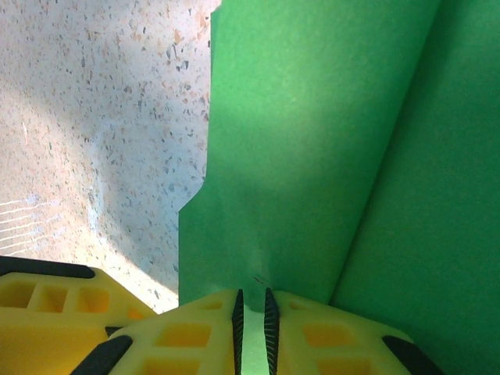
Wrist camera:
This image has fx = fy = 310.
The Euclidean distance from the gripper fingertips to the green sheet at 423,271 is 2 in.
